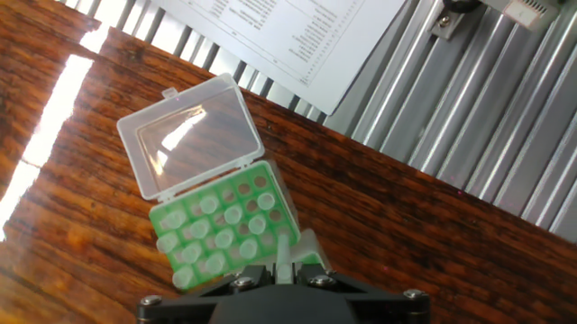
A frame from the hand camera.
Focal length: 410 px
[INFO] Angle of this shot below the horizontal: 86 deg
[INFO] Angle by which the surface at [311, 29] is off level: 0 deg
